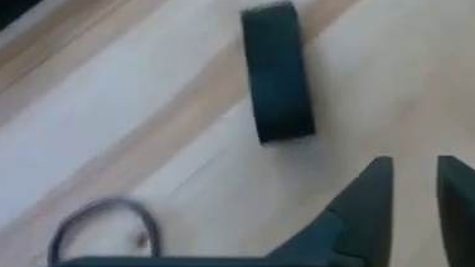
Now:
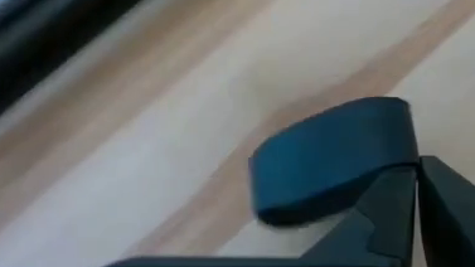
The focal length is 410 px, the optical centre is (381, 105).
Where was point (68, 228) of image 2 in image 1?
[65, 123]
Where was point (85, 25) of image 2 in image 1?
out of view
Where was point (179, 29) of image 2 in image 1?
out of view
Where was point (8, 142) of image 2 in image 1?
[9, 52]
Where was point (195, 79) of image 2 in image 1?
[176, 3]
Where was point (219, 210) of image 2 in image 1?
[195, 110]
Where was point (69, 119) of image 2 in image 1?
[64, 34]
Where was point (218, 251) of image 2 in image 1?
[193, 141]
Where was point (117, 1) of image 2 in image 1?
out of view
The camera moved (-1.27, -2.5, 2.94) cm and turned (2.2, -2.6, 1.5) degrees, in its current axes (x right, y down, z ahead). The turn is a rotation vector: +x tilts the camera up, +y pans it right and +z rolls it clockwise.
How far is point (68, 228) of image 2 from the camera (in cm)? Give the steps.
Match in image 1: (65, 123)
Lens distortion: too large to triangulate
Depth by eye ≈ 13.6 cm
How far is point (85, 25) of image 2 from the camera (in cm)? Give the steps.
Match in image 1: out of view, so can't triangulate
Depth by eye ≈ 15.0 cm
